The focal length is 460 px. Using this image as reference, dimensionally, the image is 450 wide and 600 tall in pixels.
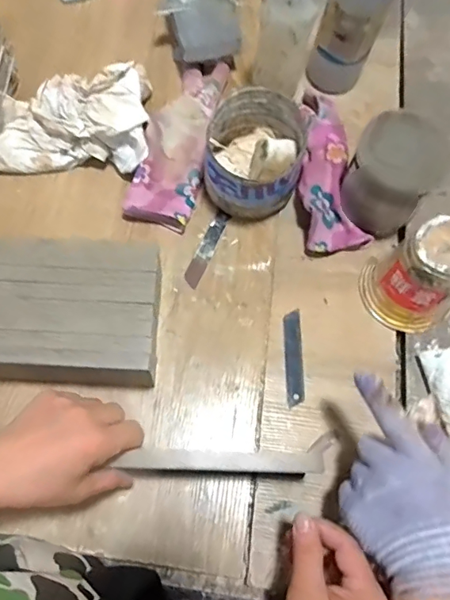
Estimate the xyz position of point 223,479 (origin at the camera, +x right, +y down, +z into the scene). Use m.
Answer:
(-0.002, 0.169, 0.421)

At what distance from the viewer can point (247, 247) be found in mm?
520

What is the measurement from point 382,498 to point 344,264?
0.841ft

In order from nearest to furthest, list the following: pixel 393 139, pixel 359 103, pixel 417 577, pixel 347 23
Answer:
pixel 417 577, pixel 393 139, pixel 347 23, pixel 359 103

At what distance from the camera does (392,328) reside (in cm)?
48.8

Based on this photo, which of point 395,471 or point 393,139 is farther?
point 393,139

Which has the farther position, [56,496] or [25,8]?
[25,8]

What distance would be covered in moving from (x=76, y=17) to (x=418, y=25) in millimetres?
433

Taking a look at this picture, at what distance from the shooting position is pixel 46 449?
30.4 centimetres

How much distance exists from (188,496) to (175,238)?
27.0 cm

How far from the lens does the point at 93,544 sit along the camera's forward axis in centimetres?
39.2

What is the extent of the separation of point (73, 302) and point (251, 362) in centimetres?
18.3

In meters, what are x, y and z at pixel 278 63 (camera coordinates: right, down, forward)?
(0.055, -0.252, 0.538)

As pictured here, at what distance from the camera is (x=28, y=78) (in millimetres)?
581

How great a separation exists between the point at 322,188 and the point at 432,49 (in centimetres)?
26.7

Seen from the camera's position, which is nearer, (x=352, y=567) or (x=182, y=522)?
(x=352, y=567)

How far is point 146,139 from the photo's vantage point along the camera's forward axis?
0.511 m

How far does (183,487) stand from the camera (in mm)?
417

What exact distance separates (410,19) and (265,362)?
486mm

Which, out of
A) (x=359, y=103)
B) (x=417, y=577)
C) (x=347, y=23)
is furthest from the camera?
(x=359, y=103)

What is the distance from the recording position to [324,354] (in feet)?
1.562

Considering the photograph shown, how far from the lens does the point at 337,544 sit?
342 millimetres

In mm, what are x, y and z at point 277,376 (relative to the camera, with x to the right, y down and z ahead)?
(52, 77, 464)
